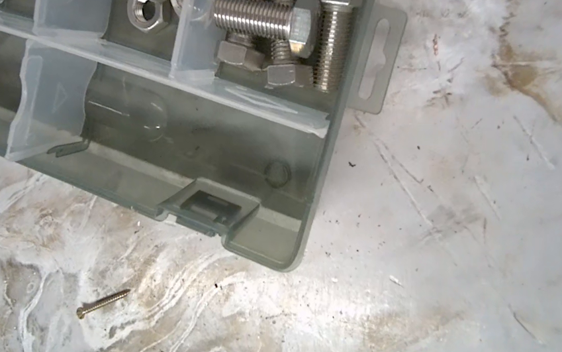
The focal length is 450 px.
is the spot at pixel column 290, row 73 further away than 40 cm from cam No
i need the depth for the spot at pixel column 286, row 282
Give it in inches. It's roughly 10.5 in from the lens.
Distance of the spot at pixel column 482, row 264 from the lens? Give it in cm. 23.5 cm or so.
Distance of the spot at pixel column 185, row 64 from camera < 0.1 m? No
